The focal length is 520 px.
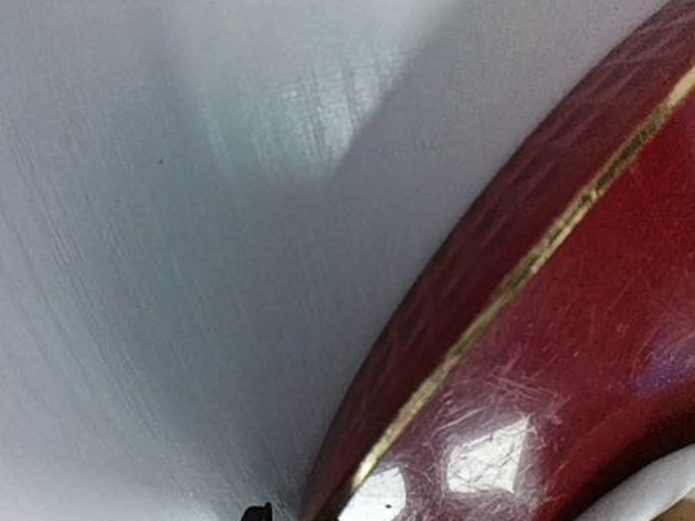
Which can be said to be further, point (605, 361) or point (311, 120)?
point (605, 361)

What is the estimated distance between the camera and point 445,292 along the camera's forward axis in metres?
0.07

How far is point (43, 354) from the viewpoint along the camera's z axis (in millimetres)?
71

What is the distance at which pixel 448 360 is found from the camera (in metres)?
0.07

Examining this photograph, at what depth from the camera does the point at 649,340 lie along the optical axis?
0.303 ft

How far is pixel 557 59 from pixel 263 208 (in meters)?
0.04

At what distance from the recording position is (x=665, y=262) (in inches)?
3.32

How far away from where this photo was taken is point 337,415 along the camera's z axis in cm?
8.6

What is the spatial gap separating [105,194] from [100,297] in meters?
0.02

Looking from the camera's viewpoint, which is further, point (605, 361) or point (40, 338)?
point (605, 361)

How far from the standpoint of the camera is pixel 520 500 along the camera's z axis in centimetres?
10.5

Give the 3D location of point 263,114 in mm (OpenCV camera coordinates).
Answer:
(-10, -18, 62)

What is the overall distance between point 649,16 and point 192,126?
0.221 ft

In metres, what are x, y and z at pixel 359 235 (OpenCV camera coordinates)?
(0.002, -0.003, 0.072)

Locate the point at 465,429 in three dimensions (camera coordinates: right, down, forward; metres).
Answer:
(0.022, 0.030, 0.090)

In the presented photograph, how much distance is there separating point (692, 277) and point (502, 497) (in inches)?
2.35

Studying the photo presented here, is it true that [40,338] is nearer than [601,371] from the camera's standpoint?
Yes

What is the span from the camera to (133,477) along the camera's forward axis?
0.09 metres

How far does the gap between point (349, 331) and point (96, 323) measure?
1.50 inches

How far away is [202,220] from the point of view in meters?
0.07
